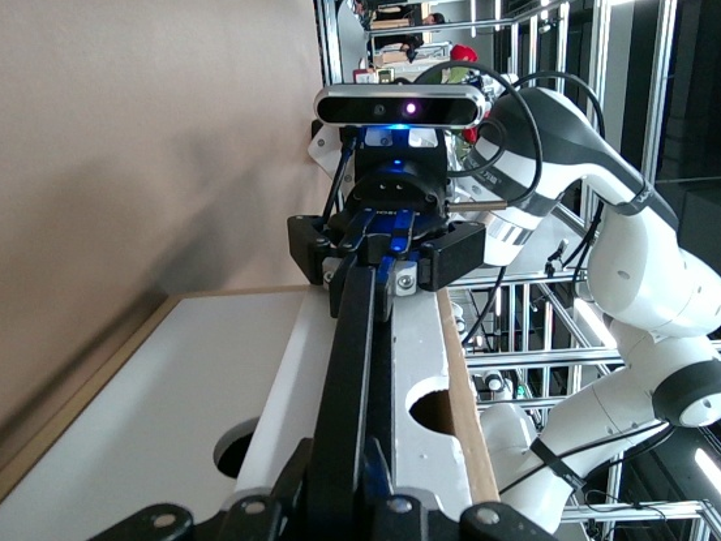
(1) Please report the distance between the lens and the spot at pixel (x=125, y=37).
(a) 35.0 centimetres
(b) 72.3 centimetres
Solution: a
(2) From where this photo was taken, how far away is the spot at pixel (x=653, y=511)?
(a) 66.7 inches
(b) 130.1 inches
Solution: a
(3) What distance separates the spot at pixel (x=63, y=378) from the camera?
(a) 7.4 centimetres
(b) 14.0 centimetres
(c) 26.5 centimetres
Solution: c
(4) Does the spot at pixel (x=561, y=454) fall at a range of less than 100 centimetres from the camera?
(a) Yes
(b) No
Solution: a
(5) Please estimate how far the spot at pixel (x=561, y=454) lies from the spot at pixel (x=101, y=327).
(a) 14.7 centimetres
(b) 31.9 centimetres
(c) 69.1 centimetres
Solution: c
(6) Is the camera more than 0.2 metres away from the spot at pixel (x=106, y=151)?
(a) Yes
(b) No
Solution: a
